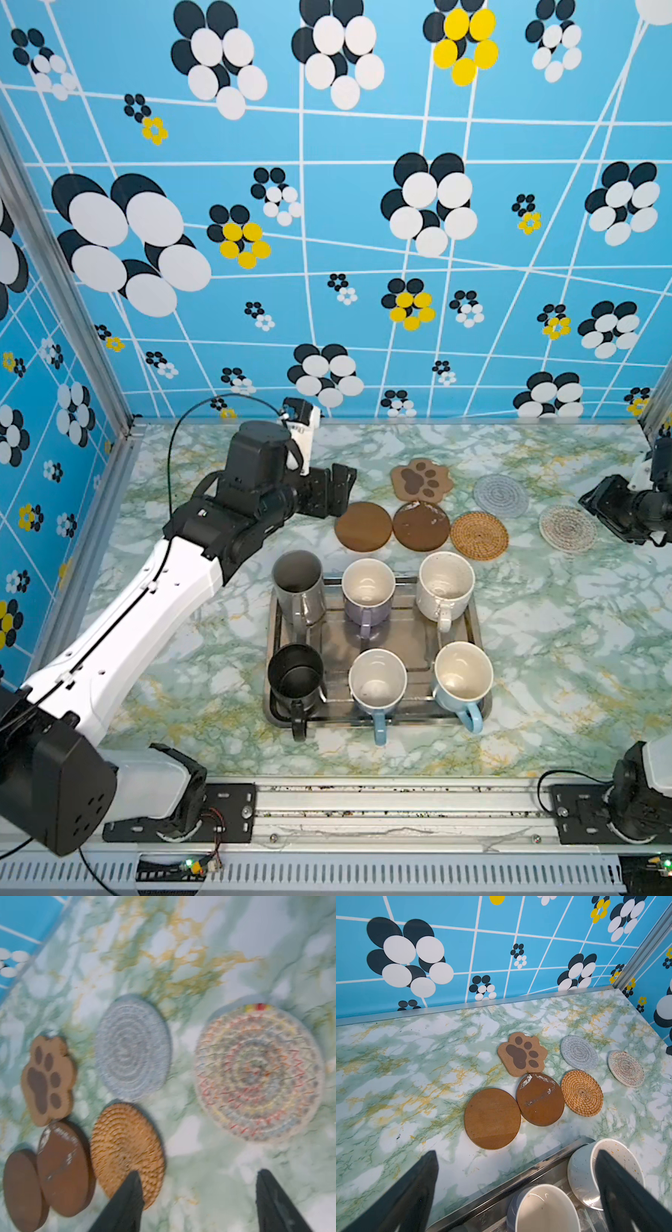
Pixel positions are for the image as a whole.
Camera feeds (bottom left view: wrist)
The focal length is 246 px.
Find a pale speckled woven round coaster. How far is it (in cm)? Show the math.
Pixel: (258, 1073)
Edge pixels: (244, 1139), (272, 1006)
Size in the image = sqrt((272 - 244)^2 + (1139 - 1006)^2) = 136 px
Actual size: about 10.4 cm
Distance = focal length * actual size / size in the image = 246 * 10.4 / 136 = 18.8 cm
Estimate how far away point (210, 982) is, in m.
0.224
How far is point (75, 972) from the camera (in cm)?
32.0
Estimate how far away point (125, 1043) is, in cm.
26.6
